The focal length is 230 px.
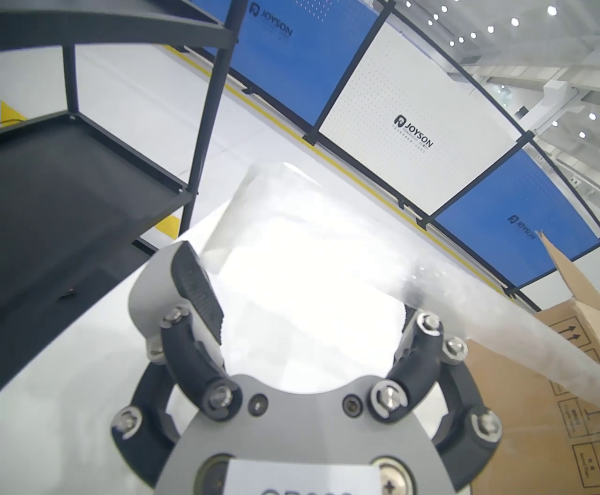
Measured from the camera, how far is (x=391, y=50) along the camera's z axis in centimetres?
163.1

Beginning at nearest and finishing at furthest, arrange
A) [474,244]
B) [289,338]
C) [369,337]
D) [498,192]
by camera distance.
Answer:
[289,338], [369,337], [498,192], [474,244]

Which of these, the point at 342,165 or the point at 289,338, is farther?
the point at 342,165

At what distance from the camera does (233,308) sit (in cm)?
20.3

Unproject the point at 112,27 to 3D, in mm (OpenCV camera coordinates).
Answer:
(-178, -202, 181)

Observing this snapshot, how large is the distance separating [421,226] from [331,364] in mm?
2604

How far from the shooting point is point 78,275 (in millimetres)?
350

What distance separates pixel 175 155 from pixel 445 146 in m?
2.169

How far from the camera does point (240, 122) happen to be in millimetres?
1742

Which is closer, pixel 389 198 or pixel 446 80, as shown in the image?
pixel 446 80

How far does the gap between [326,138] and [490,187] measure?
65.02 inches

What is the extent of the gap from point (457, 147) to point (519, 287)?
6.565ft

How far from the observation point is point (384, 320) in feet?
0.951

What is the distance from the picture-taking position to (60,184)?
413mm

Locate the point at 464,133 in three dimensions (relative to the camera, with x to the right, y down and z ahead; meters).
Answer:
(1.379, -0.997, 1.883)

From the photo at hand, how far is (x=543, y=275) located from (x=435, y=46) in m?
2.747

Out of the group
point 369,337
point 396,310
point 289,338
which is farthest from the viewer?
point 396,310

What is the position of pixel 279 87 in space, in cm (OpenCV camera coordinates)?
(-24.1, -145.0, 198.1)

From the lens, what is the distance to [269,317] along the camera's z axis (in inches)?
8.49

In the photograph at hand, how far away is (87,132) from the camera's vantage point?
0.507 meters

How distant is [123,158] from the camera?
52.2 cm

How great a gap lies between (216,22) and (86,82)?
146.1cm

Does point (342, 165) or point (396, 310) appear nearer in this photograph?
point (396, 310)
